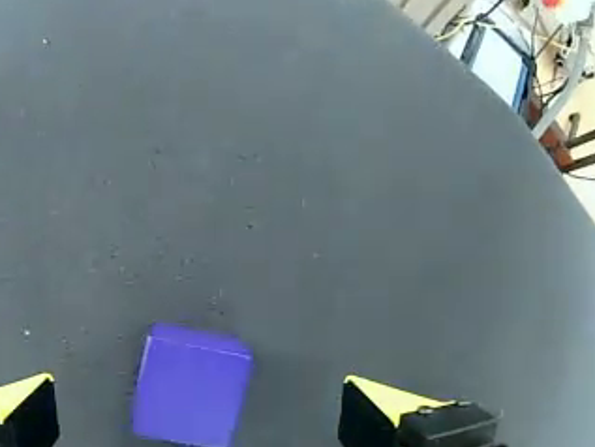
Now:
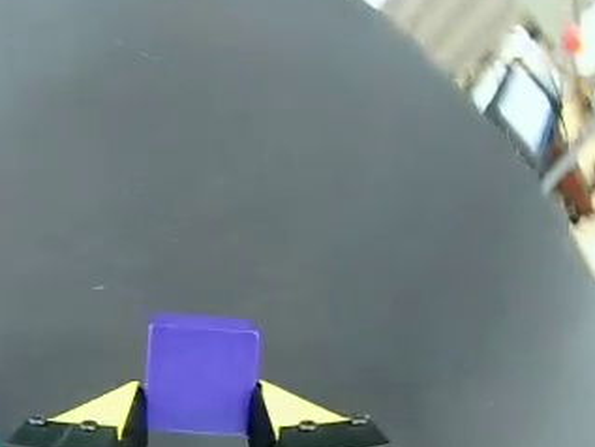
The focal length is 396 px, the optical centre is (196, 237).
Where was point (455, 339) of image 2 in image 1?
[464, 331]
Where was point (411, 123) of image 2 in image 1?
[394, 90]
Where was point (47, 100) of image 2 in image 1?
out of view
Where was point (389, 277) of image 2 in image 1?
[386, 271]
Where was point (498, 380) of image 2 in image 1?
[513, 368]
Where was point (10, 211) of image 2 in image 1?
out of view
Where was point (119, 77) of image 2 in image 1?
[51, 74]
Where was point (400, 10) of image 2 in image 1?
out of view
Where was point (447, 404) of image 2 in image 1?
hidden
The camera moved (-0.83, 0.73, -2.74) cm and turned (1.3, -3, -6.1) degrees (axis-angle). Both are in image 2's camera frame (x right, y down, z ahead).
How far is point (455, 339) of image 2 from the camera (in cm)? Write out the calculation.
In image 1: (464, 331)
Lens distortion: too large to triangulate
Depth by eye ≈ 16.5 cm
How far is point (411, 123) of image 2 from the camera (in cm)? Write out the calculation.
In image 1: (394, 90)
Lens distortion: too large to triangulate
Depth by eye ≈ 17.9 cm
